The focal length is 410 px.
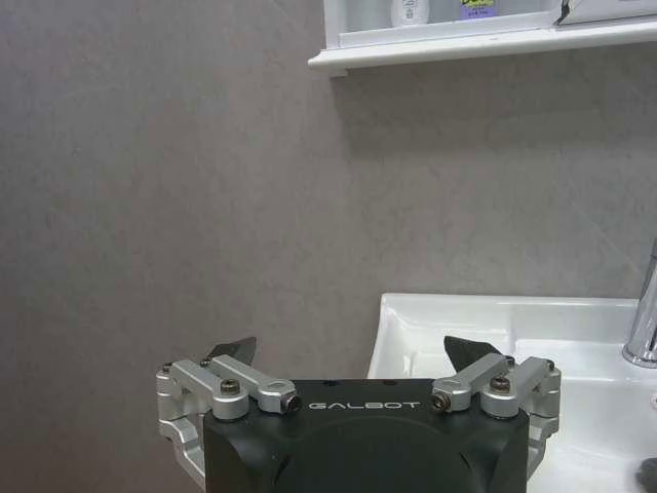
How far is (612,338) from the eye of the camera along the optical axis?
632mm

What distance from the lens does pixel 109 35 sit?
2.250ft

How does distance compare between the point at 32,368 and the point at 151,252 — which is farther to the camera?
the point at 32,368

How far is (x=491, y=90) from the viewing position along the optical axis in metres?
0.590

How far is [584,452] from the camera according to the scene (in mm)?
571

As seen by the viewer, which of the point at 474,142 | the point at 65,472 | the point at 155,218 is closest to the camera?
the point at 474,142

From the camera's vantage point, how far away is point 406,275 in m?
0.709

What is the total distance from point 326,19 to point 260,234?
1.226 ft

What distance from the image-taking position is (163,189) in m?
0.757

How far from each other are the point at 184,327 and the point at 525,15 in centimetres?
79.4

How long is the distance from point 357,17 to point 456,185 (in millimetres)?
293

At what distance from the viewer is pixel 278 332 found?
804 millimetres

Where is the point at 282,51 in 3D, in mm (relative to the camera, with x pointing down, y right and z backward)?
(-317, -78, -636)

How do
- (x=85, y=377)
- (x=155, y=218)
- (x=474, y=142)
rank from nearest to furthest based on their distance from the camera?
(x=474, y=142) → (x=155, y=218) → (x=85, y=377)

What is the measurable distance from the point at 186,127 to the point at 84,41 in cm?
23.3

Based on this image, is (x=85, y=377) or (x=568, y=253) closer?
(x=568, y=253)

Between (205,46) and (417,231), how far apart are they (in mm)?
466

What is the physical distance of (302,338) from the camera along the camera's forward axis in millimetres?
797

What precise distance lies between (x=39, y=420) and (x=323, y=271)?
0.912m

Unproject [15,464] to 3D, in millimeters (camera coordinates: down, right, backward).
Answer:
(605, -896, -1126)

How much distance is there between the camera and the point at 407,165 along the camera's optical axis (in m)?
0.649

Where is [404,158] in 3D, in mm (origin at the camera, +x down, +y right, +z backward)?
(-149, 118, -647)

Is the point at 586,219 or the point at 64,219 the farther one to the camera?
the point at 64,219
